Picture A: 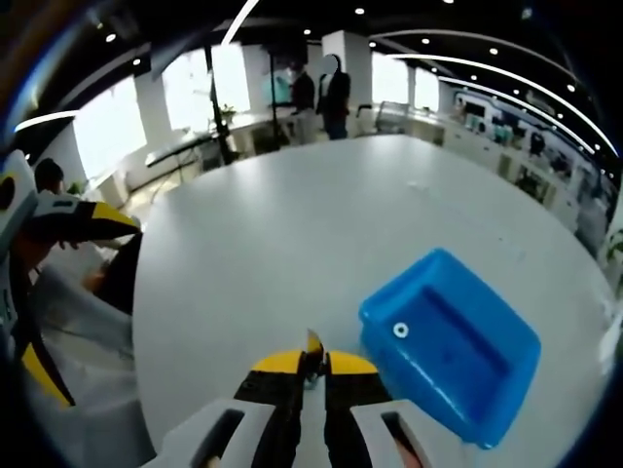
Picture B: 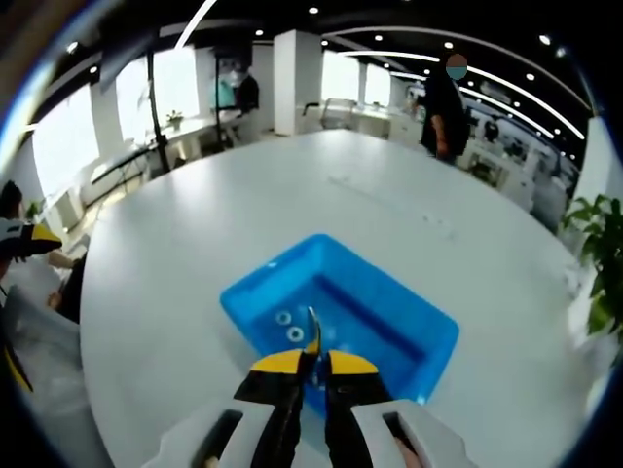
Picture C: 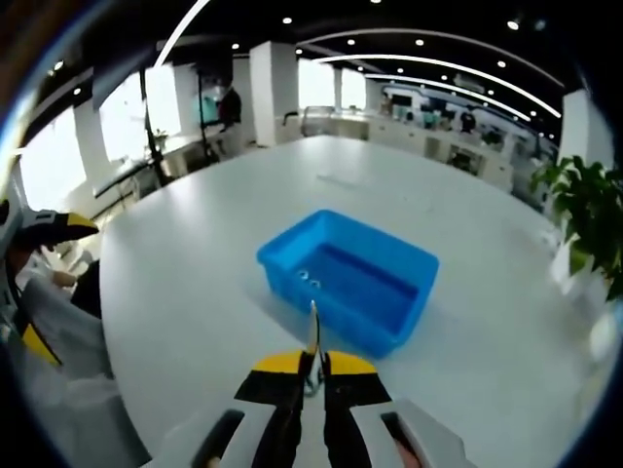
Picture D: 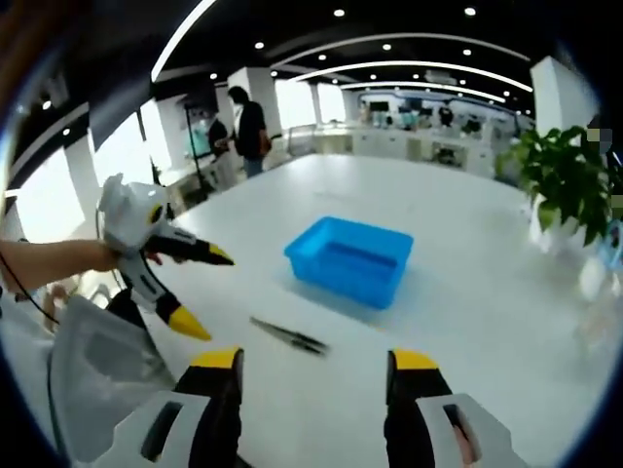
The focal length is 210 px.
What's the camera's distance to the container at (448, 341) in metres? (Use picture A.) Approximately 0.162 m.
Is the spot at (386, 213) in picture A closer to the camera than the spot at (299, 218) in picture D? Yes.
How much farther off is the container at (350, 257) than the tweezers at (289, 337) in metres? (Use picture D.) Approximately 0.109 m.
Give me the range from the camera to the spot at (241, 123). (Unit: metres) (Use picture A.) Approximately 1.828 m.
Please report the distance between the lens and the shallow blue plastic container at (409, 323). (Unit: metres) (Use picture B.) Approximately 0.167 m.
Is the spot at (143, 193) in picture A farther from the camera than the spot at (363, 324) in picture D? Yes.
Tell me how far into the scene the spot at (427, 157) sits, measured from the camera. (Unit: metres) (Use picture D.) Approximately 3.330 m.
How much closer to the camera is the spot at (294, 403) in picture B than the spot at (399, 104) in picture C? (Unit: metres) 3.371 m.
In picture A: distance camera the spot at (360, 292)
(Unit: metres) Approximately 0.220 m.
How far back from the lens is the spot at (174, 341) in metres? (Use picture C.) Approximately 0.176 m.
